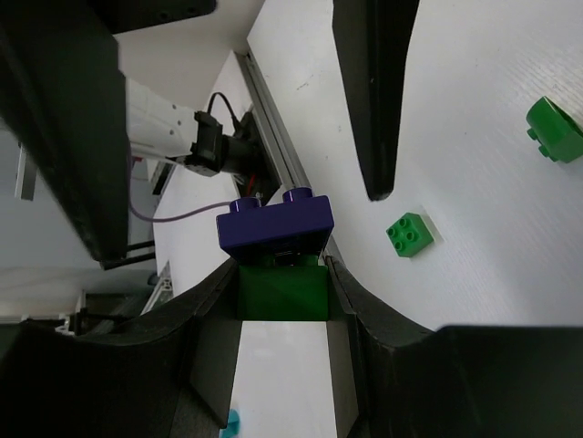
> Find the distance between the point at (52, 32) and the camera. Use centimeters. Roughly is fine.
I'd estimate 9 cm.
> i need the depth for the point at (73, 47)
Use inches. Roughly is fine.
Roughly 4 in.
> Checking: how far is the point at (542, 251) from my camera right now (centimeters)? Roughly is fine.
I'd say 26 cm.
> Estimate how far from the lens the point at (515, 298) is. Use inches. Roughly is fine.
Approximately 11 in.
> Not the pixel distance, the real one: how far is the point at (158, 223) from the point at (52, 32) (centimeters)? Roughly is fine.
Roughly 106 cm.
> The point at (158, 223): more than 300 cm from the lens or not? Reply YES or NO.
NO
